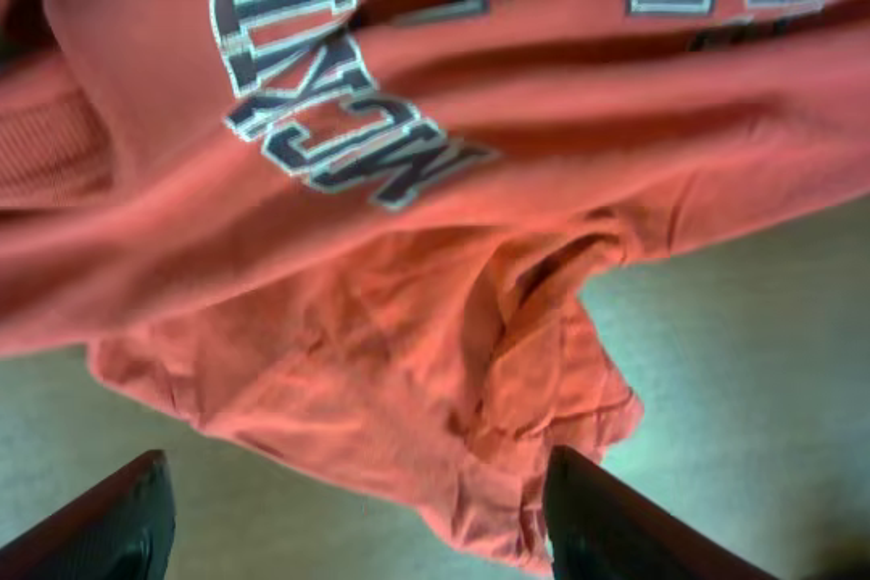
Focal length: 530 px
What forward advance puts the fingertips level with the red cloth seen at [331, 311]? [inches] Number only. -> 4.0
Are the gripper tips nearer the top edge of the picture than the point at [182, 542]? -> yes
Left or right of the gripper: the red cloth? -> left
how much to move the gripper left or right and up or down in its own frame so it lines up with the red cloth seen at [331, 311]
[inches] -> 0.4 to the left, then 0.8 down
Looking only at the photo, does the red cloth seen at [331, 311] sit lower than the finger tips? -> no
